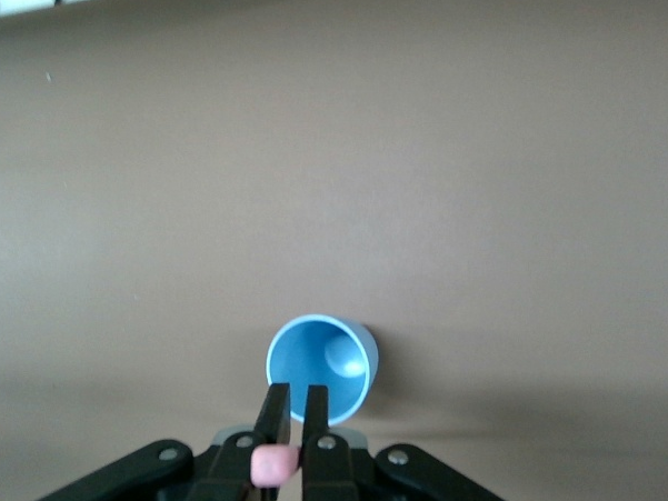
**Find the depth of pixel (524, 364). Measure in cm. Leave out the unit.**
36.9

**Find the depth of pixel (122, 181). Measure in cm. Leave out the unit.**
49.8

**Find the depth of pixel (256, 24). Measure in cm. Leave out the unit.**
47.1

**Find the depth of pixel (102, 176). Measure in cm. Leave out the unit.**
50.6

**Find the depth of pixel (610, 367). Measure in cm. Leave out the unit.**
35.2

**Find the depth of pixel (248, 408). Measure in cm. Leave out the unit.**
43.0

